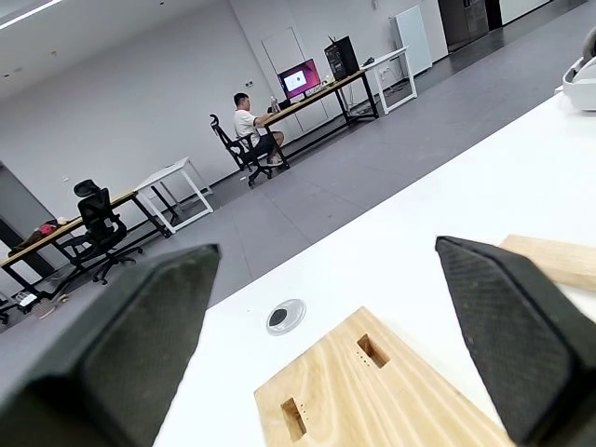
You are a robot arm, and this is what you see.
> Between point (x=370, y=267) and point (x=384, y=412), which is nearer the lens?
point (x=384, y=412)
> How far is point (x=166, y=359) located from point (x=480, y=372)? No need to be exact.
3 inches
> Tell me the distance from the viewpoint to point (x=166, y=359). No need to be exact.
3 inches
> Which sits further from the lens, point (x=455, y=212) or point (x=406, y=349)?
point (x=455, y=212)
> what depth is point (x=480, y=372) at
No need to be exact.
3 inches
